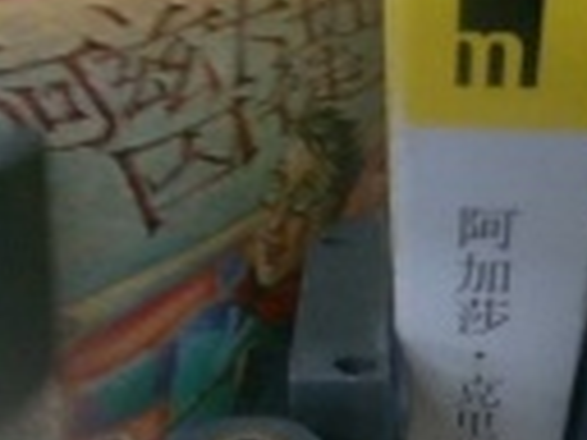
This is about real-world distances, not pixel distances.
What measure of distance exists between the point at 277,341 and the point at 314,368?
20mm

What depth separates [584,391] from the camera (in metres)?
0.08

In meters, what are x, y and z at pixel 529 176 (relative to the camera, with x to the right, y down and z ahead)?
(0.017, -0.003, 0.070)

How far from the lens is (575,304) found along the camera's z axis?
0.08 m

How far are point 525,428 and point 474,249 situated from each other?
20 mm

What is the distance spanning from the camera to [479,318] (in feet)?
0.26

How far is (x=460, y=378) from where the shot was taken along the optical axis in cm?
8.2

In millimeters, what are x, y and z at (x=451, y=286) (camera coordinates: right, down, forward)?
(12, 5, 77)

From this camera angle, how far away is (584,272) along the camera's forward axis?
7.5 cm

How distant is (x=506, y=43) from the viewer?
64 mm

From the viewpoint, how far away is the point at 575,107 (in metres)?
0.07

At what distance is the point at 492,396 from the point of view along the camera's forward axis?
83 mm

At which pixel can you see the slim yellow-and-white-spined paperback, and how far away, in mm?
(520, 34), 63 mm
